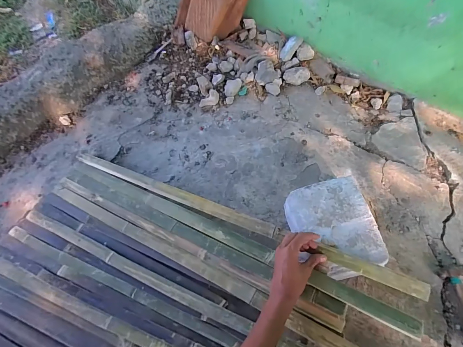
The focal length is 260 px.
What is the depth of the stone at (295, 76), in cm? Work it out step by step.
Endpoints: (282, 76), (310, 76)
True span ≈ 11.1 cm
Apparent span = 310 − 282 = 28 px
Depth = focal length × true span / apparent span = 260 × 11.1 / 28 = 103.1 cm
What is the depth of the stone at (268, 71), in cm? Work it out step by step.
Endpoints: (254, 79), (274, 66)
True span ≈ 9.1 cm
Apparent span = √((274 − 254)² + (79 − 66)²) = 24 px
Depth = focal length × true span / apparent span = 260 × 9.1 / 24 = 98.6 cm
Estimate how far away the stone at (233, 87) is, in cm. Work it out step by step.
Endpoints: (233, 79), (233, 96)
True span ≈ 6.7 cm
Apparent span = 96 − 79 = 17 px
Depth = focal length × true span / apparent span = 260 × 6.7 / 17 = 102.5 cm
